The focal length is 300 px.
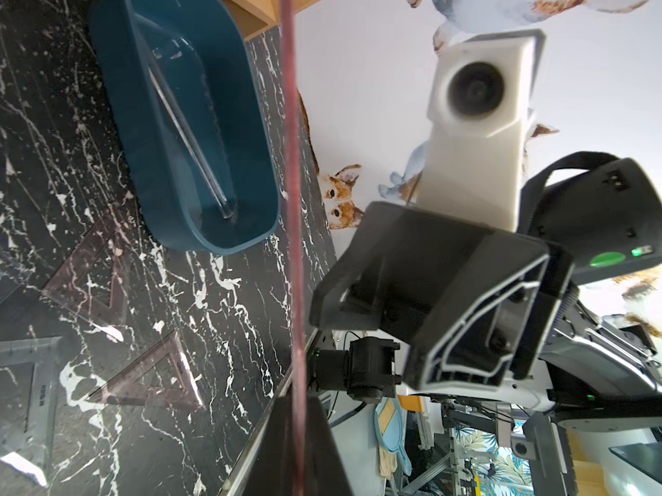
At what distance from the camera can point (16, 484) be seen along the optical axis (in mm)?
158

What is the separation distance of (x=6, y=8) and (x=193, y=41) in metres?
0.178

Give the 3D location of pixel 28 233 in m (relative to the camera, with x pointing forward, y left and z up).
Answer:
(0.176, 0.200, 0.009)

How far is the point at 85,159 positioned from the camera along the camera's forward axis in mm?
215

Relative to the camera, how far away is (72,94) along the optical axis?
21.1cm

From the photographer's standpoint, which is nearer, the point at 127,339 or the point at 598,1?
the point at 127,339

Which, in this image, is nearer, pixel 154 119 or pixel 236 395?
pixel 154 119

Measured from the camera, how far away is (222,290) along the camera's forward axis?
0.345 m

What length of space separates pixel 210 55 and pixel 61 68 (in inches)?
6.75

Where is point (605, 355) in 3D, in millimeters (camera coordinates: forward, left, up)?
(340, -277, -102)

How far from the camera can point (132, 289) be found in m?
0.240

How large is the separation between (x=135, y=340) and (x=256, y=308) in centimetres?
17.8

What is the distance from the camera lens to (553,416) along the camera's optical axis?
0.434 m

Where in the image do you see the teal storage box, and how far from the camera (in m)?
(131,144), 0.232 m

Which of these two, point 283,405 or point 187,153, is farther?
point 187,153

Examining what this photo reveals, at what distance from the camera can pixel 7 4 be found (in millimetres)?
178

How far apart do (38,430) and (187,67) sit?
0.342 m

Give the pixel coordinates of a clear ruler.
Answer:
(191, 135)

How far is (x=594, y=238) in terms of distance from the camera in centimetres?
20.4
